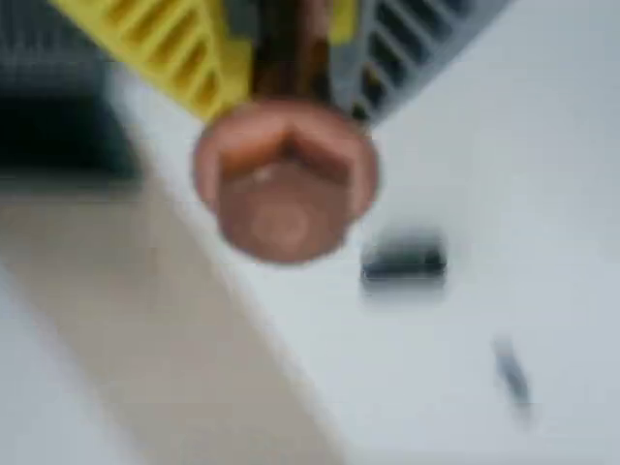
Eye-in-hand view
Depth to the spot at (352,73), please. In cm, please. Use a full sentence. The spot at (352,73) appears at a camera distance of 8.0 cm.
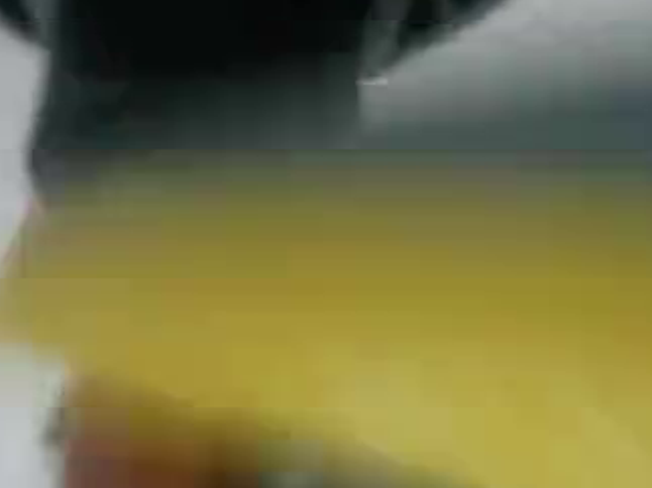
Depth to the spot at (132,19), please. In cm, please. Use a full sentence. The spot at (132,19) appears at a camera distance of 8.1 cm.
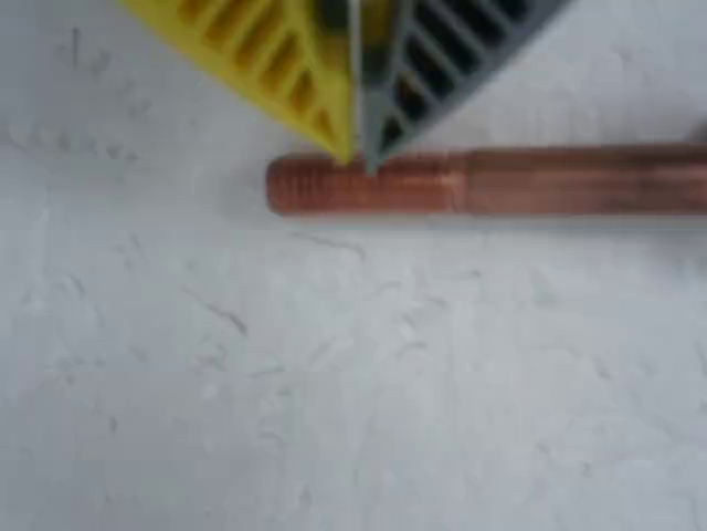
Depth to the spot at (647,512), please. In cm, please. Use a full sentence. The spot at (647,512) appears at a camera distance of 14.7 cm.
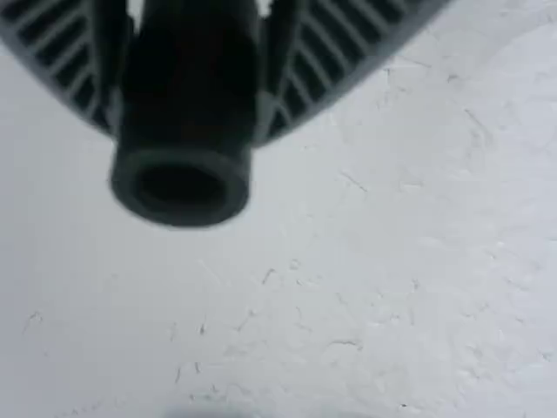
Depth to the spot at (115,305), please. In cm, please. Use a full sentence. The spot at (115,305) appears at a camera distance of 26.8 cm.
